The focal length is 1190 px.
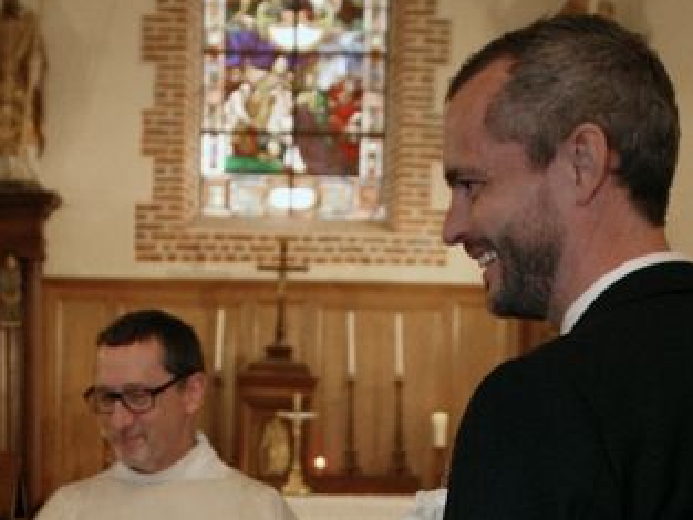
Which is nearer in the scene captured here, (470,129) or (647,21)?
(470,129)

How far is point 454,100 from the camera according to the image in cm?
172

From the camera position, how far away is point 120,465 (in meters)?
3.57

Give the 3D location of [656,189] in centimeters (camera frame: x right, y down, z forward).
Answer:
(41, -9, 161)

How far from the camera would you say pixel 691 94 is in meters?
10.0

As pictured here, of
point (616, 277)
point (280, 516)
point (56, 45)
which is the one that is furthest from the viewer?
point (56, 45)

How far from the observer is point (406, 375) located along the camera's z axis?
10.2 m

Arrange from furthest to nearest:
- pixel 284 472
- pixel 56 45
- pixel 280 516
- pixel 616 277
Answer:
pixel 56 45 → pixel 284 472 → pixel 280 516 → pixel 616 277

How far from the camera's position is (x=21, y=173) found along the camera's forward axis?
9.60 metres

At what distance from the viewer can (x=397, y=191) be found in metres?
10.4

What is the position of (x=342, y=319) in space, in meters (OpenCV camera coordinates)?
(-0.04, 0.51, 10.23)

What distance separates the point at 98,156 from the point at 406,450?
3.63 m

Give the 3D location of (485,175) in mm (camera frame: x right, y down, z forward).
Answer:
(187, -114, 1626)

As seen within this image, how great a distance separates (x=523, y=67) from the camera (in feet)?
5.29

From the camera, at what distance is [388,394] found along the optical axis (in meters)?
10.2

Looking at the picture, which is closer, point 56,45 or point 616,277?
point 616,277

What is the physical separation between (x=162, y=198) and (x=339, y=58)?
6.81 ft

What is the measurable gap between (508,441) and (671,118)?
53cm

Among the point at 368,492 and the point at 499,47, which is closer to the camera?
the point at 499,47

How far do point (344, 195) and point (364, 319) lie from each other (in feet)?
3.87

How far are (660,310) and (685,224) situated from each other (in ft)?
29.0

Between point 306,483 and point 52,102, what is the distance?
4104mm

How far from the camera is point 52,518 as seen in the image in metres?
3.48
